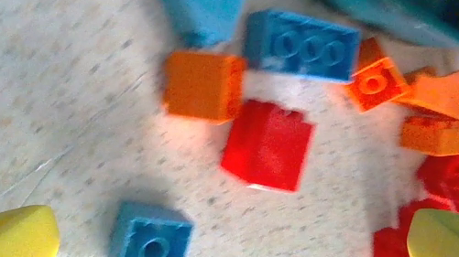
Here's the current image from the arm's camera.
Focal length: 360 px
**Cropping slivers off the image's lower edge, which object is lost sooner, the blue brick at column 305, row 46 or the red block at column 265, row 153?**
The red block.

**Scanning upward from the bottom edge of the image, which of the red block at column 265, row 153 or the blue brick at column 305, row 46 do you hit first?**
The red block.

